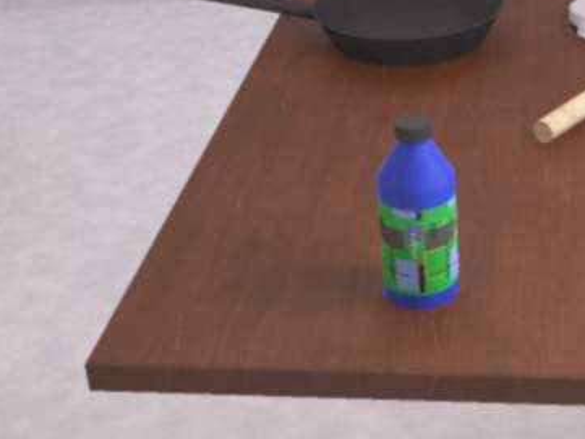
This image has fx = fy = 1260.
**what depth is the bottle at pixel (417, 219) at**
around 102.0 cm

**What is the true 3D distance from the pan at pixel (386, 15) to point (389, 31)?**
around 5.8 cm

**what depth is the pan at pixel (386, 15) at**
around 164.7 cm

**Work out how far point (347, 5) is from the camera's viewpoint.**
around 164.2 cm

**Depth to point (172, 381), please.**
around 104.1 cm

**Estimate the camera's range to point (389, 31).**
around 159.8 cm

**I wonder if point (417, 141) is further away from the camera than point (55, 410). Reply YES or NO.**
NO

**distance from camera to point (436, 243)?**
around 103.4 cm

